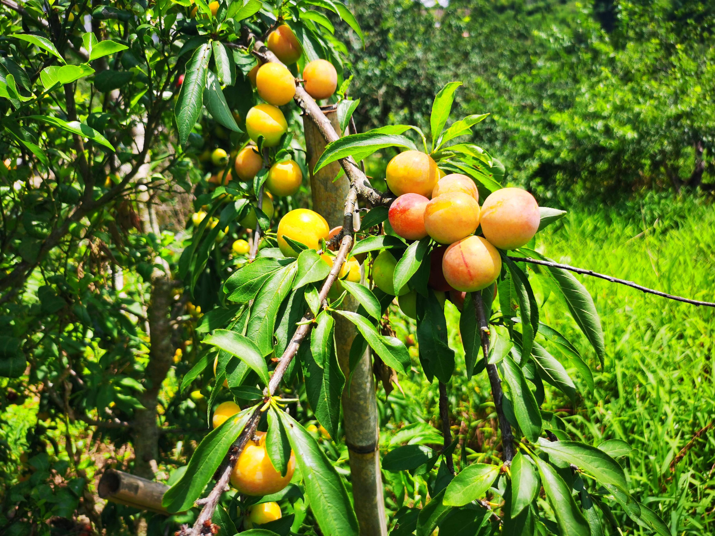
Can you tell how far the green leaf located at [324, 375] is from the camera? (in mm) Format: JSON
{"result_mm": 469}
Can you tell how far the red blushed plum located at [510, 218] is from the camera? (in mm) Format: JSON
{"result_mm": 468}
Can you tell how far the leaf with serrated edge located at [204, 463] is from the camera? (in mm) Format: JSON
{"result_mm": 406}
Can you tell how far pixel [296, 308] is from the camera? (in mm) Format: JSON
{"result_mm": 515}
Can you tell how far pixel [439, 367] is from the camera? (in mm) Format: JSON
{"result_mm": 522}
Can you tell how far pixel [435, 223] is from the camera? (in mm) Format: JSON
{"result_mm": 471}
